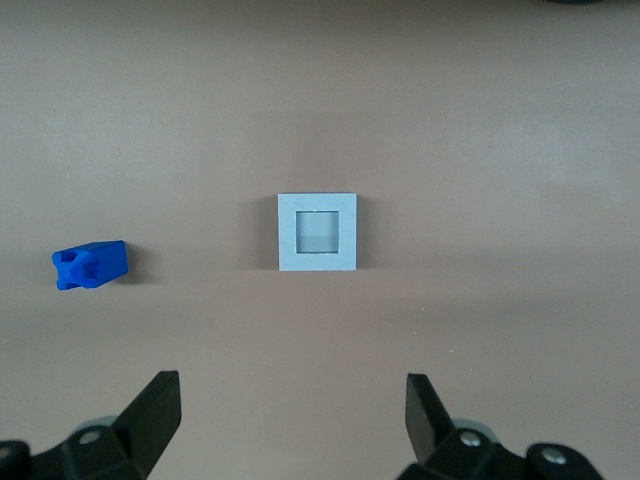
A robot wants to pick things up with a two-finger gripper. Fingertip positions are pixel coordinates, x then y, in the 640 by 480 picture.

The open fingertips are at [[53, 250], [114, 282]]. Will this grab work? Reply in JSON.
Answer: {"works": true}

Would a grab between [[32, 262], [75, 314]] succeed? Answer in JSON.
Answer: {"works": false, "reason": "misses"}

